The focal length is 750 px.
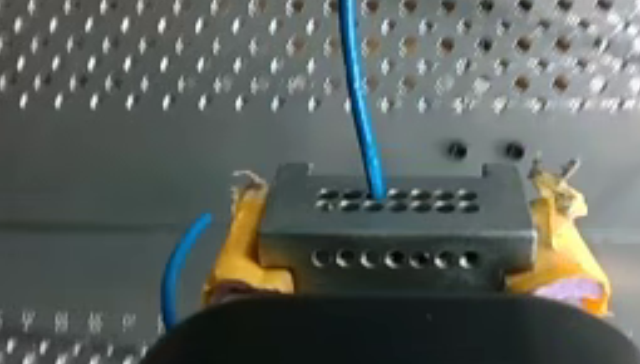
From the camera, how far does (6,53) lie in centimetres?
42.9

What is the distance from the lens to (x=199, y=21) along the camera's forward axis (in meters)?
0.409

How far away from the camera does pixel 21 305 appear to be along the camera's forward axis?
45.7cm

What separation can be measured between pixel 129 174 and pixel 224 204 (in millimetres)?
55

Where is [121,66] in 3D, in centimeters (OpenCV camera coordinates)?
(-10.7, -6.3, 42.0)

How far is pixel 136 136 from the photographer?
1.398 feet

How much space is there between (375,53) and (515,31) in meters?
0.074

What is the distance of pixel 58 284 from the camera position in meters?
0.451

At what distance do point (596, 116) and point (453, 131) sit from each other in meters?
0.075

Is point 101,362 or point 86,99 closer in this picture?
point 86,99

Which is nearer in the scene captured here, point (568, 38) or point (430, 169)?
point (568, 38)

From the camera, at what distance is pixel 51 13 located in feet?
1.378

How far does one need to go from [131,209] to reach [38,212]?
0.176 ft

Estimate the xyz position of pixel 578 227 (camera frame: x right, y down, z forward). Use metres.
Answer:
(0.139, 0.025, 0.395)

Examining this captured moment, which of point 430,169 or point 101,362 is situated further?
point 101,362

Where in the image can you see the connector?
[390,227]

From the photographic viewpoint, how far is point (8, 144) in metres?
0.439

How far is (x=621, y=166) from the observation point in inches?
15.20
